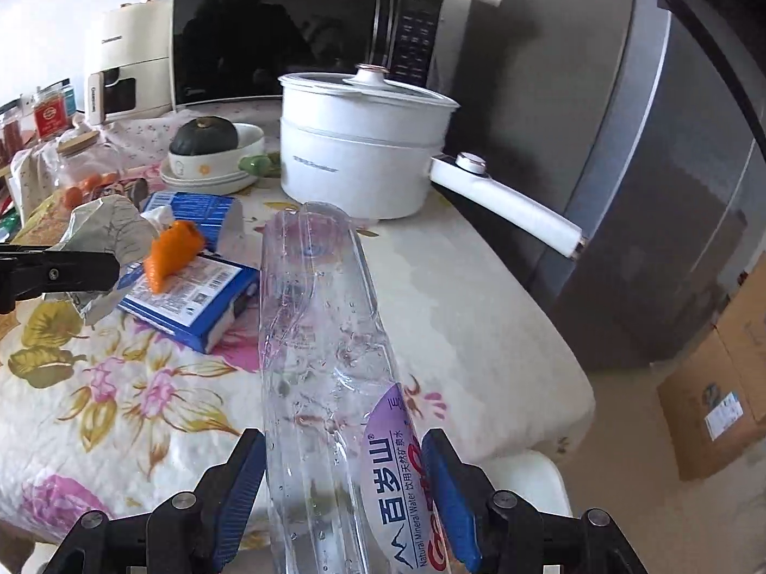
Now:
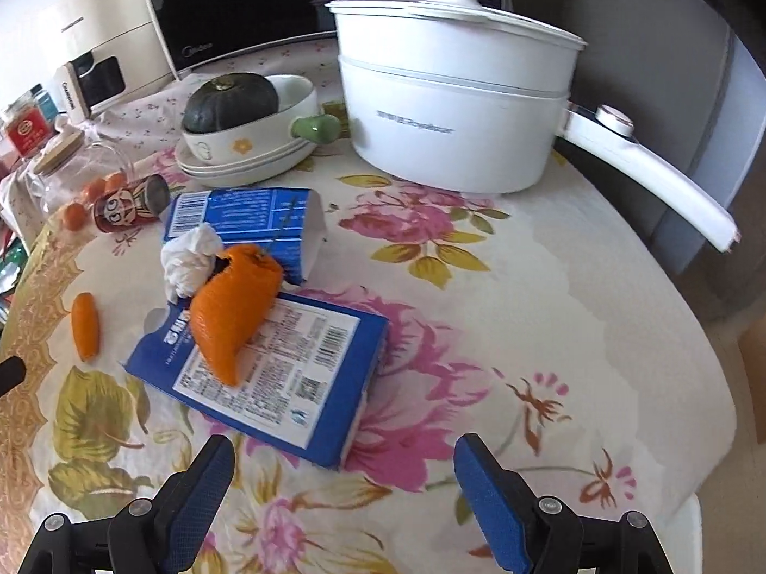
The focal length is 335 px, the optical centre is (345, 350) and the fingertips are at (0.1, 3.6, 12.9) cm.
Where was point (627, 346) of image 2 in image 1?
[455, 319]
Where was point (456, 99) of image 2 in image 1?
[341, 149]
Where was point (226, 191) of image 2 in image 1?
[186, 194]
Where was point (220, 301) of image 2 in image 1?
[162, 245]
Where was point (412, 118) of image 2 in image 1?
[313, 161]
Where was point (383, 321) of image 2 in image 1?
[255, 271]
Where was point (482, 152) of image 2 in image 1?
[358, 186]
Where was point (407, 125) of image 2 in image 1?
[309, 166]
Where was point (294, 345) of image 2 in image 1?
[200, 278]
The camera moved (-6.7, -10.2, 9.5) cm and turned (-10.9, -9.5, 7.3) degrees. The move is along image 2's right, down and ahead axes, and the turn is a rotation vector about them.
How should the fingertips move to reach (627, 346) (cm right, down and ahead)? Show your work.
In image 1: (455, 319)
Lens distortion: noticeable, but triangulation still works here
Without the rotation = (455, 319) rotated by (10.9, 9.5, -7.3) degrees = (517, 228)
Parallax in y = 228 - 346 = -118 px
Pixels from centre = 228 - 350 = -122 px
Depth = (focal length * move down - pixels from centre * move ahead) / parallax = (335 * (-10.2) - (-122) * 9.5) / (-118) = (-3417 - (-1159)) / (-118) = -2258 / (-118) = 19.1 cm
Right of the camera ≈ 21.9 cm
Down from the camera ≈ -0.3 cm
Offset = (right, down, depth) - fingertips = (21.9, -0.3, 19.1) - (0.1, 3.6, 12.9) = (21.8, -3.9, 6.2) cm
Would the fingertips close on that exact spot? no
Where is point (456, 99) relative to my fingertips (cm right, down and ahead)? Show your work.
In image 1: (341, 149)
Lens distortion: too large to triangulate
Depth ≈ 18.2 cm
Right of the camera ≈ 8.1 cm
Down from the camera ≈ -18.1 cm
Offset = (right, down, depth) - fingertips = (8.1, -18.1, 18.2) - (0.1, 3.6, 12.9) = (8.0, -21.7, 5.3) cm
Would the fingertips close on that exact spot? no
